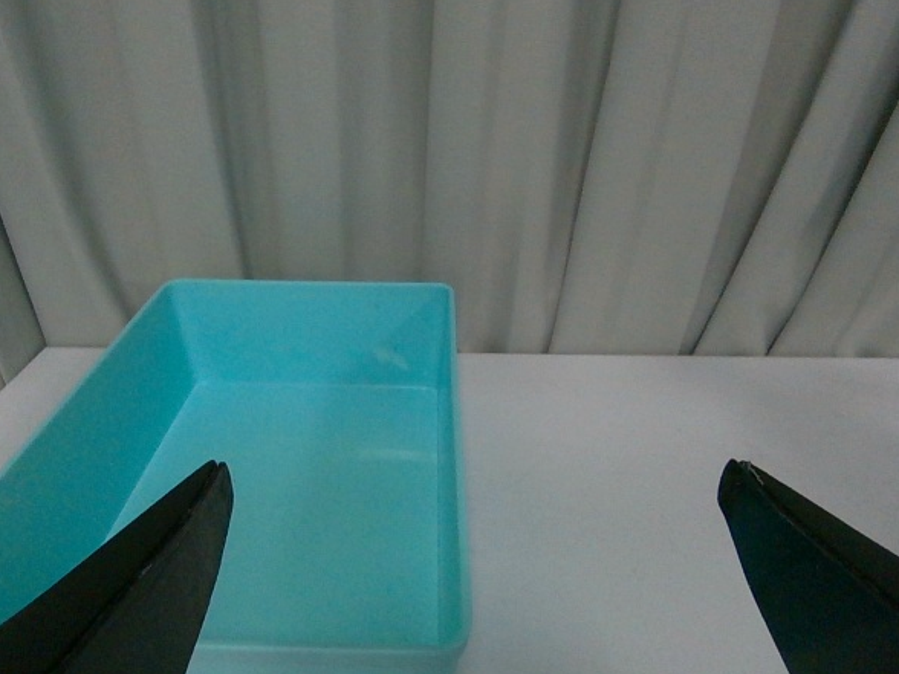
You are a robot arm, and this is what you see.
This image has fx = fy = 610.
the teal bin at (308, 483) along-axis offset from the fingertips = 25 cm
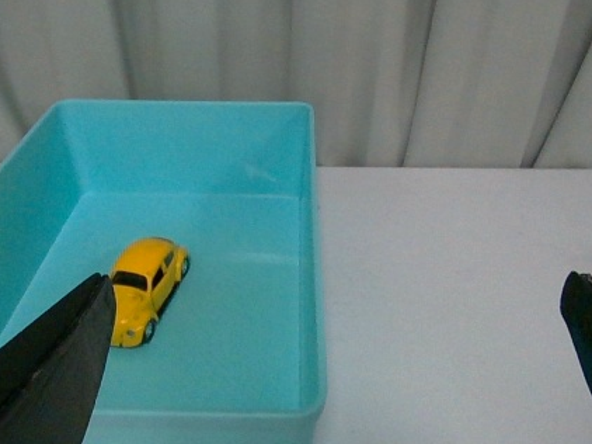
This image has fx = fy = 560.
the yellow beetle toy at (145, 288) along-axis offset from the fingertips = 22 cm
